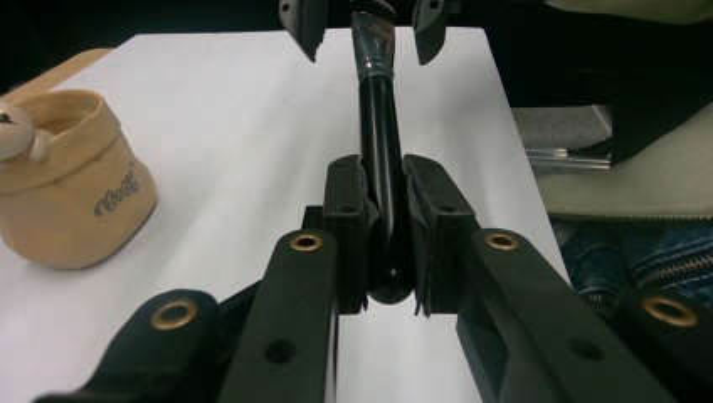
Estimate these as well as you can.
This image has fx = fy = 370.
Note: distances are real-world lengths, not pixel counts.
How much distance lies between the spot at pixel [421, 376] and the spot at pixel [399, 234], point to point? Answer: 99 millimetres
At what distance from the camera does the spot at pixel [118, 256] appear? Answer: 226 millimetres
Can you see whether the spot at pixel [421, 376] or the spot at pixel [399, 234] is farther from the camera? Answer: the spot at pixel [421, 376]
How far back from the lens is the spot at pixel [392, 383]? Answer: 161 millimetres
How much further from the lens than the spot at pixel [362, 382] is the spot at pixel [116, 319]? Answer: 30 millimetres
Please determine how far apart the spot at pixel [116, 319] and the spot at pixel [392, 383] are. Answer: 148 millimetres
